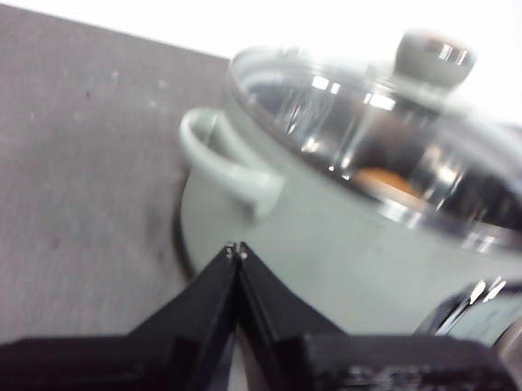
1. Question for the scene: gripper goes 10 centimetres ahead in its facing direction — is the steamer near 303,227 still beyond it?
No.
2. Looking at the image, how far left or right of the fingertips is the steamer near 303,227 in centimeters?
3.3 centimetres to the right.
